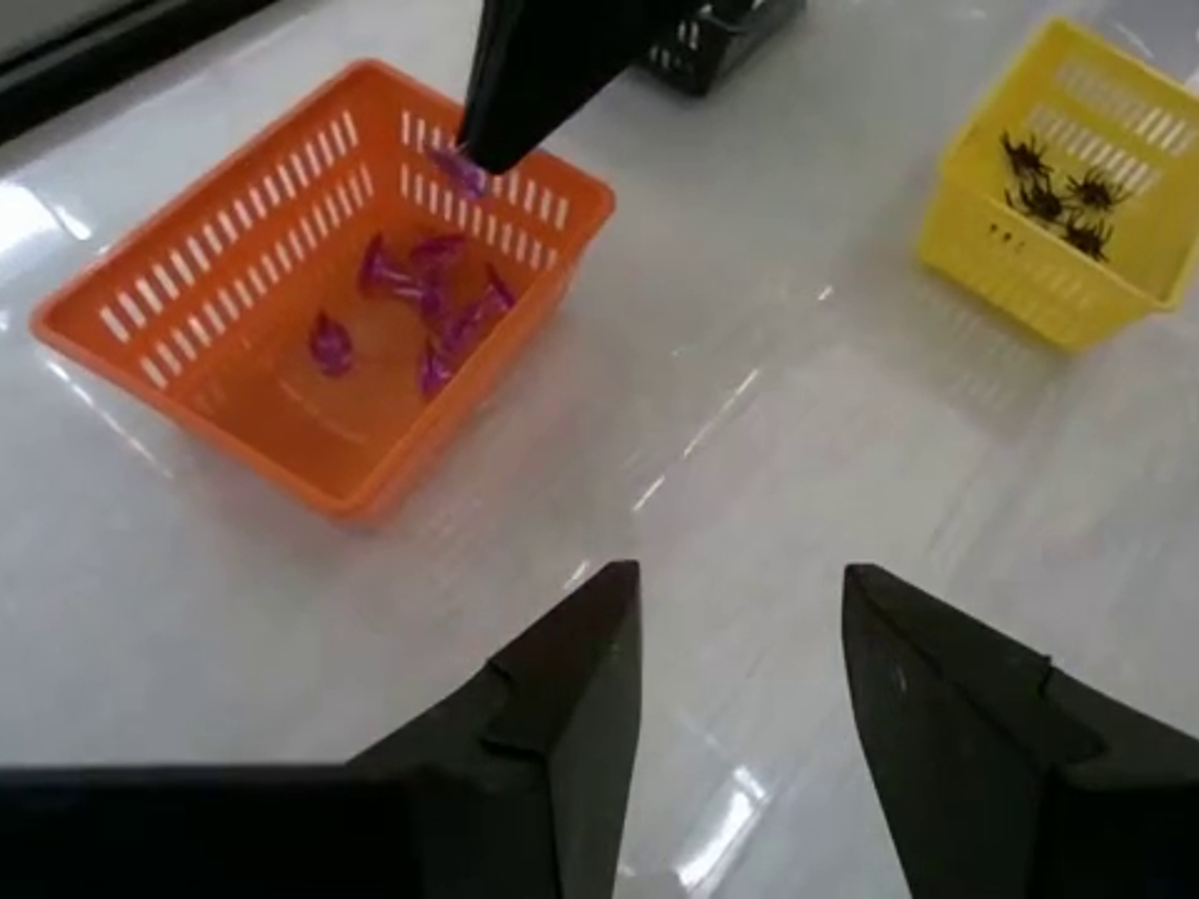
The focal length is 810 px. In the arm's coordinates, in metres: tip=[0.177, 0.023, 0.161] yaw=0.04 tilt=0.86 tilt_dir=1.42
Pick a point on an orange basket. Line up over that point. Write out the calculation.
Orange basket: at (241, 325)
Where the gripper would land: (590, 763)
Error right in the picture ≈ -0.136 m
Error up in the picture ≈ 0.147 m
Picture right, in the arm's axes = (cos(yaw), sin(yaw)) = (cos(0.04), sin(0.04)) = (0.999, 0.040)
Picture up, in the arm's axes = (-sin(yaw), cos(yaw)) = (-0.040, 0.999)
Move = error right × picture right + error up × picture up = -0.136 × (0.999, 0.040) + 0.147 × (-0.040, 0.999) = (-0.142, 0.141) m
Target = tip + move = (0.177, 0.023) + (-0.142, 0.141) = (0.035, 0.164) m
Distance to move = √((-0.142)² + 0.141²) = 0.200 m
Lined up before moving (within 0.02 m)? 0.200 ≥ 0.02, so no
